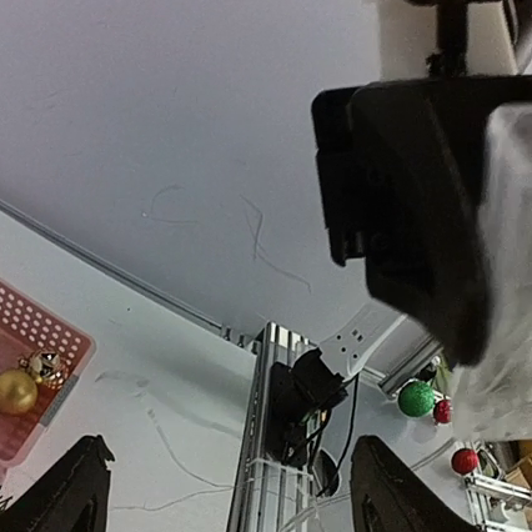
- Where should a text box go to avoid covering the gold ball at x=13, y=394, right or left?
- right
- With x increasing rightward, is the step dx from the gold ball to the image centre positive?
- yes
